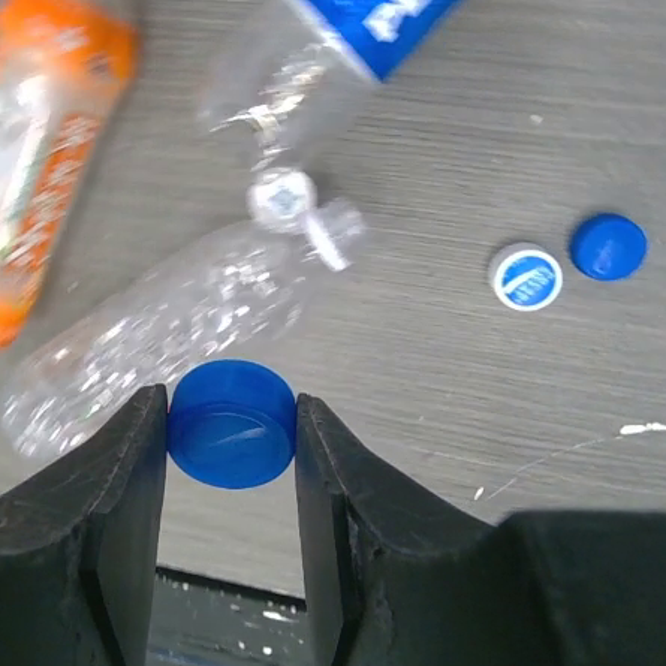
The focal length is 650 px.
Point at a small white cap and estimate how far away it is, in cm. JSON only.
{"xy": [523, 265], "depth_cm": 29.9}
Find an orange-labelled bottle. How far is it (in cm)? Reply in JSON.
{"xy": [60, 53], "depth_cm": 26.7}
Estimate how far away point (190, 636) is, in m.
0.423
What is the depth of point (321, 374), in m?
0.351
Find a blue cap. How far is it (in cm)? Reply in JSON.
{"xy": [232, 410], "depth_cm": 13.9}
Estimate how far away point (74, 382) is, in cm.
31.9
